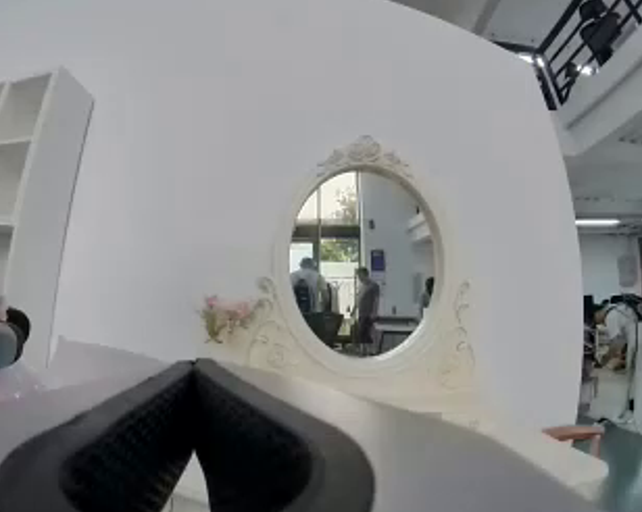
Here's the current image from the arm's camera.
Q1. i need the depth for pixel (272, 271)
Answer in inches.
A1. 37.7 in

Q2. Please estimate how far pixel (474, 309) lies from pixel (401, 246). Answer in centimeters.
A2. 28.9 cm

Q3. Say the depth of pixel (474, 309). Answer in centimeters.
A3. 100.0 cm

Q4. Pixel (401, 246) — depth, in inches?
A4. 41.6 in

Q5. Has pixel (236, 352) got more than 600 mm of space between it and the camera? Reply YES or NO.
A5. YES

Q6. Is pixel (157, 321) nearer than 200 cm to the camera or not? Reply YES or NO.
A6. YES

